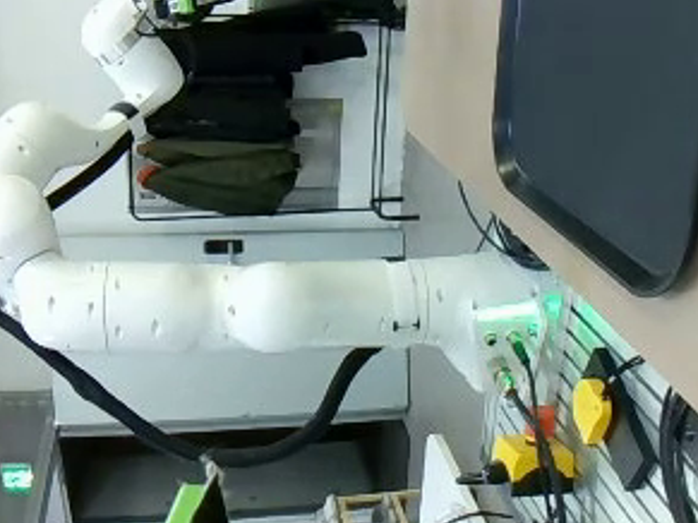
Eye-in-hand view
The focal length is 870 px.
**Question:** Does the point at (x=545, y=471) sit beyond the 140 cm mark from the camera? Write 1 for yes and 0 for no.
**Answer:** 0

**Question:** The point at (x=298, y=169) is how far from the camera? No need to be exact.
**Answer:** Its depth is about 427 cm.

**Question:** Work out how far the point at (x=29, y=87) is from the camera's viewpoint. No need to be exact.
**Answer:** Its depth is about 419 cm.

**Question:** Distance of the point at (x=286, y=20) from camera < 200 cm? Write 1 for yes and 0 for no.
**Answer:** 0

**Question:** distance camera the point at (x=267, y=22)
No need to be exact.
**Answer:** About 404 cm from the camera.

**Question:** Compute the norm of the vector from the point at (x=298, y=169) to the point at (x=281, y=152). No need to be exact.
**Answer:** It comes to 17 cm.

